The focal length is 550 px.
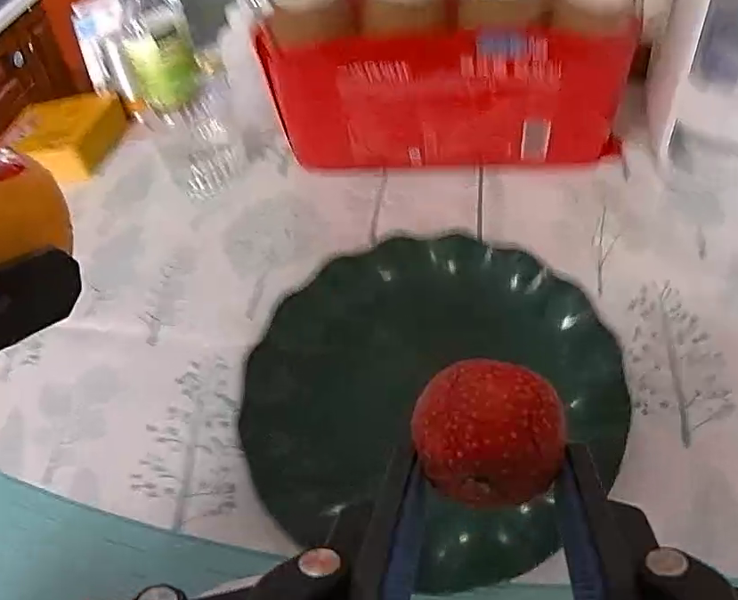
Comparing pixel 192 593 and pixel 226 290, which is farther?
pixel 226 290

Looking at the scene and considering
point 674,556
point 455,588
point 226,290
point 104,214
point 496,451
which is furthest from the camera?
point 104,214

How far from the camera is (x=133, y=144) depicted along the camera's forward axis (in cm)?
57.3

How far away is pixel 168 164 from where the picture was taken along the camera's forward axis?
0.491m

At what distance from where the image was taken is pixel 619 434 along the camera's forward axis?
28.1 cm

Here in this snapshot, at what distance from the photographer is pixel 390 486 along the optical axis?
0.336 ft

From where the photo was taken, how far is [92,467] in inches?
13.75

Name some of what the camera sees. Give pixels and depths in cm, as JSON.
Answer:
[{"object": "small red speckled fruit", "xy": [488, 429], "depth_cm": 10.4}]

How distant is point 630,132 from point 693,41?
0.164 m

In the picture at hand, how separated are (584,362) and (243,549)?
24.3 centimetres

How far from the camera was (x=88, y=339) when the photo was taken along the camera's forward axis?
0.416 m

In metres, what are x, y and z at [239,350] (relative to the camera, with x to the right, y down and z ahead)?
(-0.095, 0.035, 0.387)

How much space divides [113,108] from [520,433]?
625 mm

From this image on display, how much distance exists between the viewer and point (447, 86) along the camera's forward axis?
0.377m

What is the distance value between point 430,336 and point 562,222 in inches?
5.95

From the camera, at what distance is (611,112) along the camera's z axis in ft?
1.290

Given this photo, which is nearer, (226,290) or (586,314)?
(586,314)

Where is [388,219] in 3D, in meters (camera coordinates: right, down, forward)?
(0.015, -0.065, 0.439)
